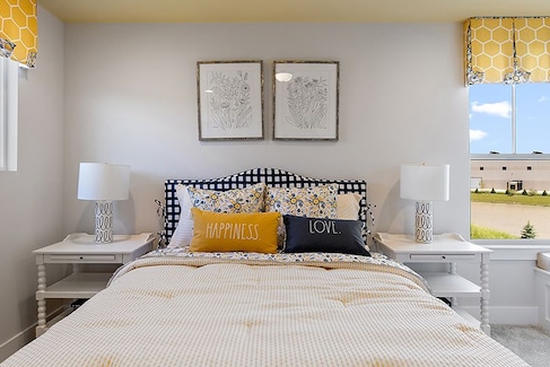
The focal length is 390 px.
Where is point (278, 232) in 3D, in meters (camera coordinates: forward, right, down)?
(2.59, 0.02, 0.32)

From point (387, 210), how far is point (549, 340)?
146 centimetres

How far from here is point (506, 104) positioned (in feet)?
10.9

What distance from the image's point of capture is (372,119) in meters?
3.19

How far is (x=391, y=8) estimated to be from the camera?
2.91 meters

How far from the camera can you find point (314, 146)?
10.4 feet

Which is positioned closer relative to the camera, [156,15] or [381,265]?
[381,265]

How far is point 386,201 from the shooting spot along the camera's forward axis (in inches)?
126

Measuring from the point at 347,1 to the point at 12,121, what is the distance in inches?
95.0

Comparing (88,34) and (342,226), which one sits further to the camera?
(88,34)

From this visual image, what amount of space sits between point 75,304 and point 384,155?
2.73 m

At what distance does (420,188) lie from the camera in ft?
9.23

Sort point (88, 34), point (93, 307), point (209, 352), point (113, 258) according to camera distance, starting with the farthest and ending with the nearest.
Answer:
point (88, 34) → point (113, 258) → point (93, 307) → point (209, 352)

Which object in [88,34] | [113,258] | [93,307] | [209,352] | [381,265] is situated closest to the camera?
[209,352]

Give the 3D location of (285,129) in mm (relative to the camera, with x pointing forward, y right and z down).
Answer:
(3140, 80, -433)

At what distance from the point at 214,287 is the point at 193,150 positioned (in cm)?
165

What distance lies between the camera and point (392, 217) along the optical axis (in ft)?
10.5

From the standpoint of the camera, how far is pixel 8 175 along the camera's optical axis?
8.08 feet

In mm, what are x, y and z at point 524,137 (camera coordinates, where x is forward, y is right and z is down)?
(3305, 2076, -384)

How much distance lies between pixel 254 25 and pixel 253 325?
2551 mm

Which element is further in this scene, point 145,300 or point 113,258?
point 113,258

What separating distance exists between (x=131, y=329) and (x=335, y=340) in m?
0.66

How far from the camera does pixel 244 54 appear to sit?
316 cm
